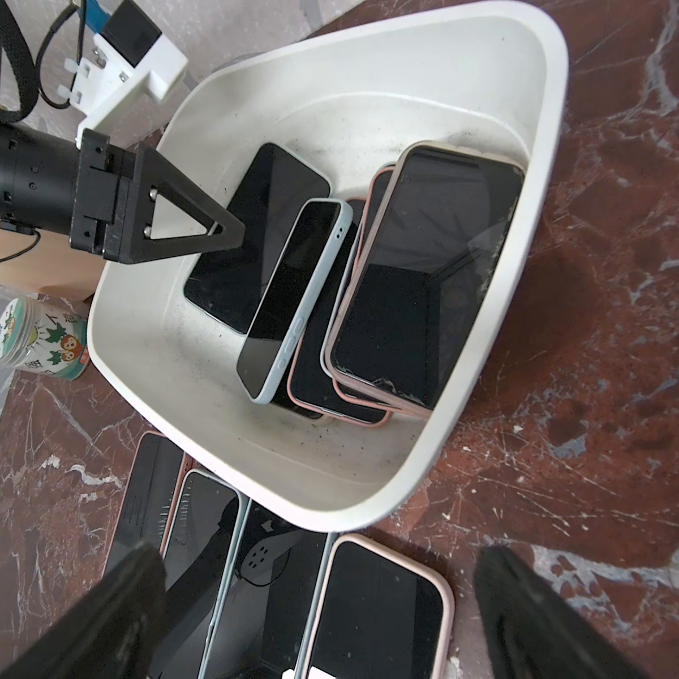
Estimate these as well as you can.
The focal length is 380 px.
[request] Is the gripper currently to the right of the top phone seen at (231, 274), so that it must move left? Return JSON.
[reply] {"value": true}
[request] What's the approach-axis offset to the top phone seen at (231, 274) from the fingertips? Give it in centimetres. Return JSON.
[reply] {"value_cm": 27.0}
